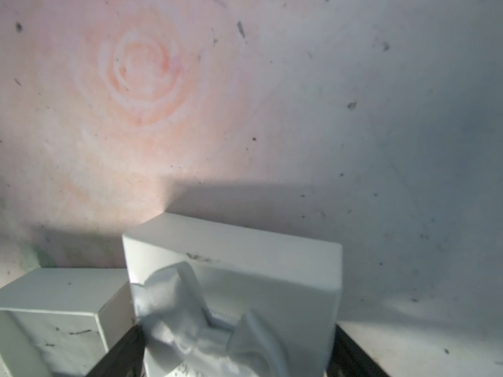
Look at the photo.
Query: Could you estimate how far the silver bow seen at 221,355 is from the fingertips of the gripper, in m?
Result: Roughly 0.02 m
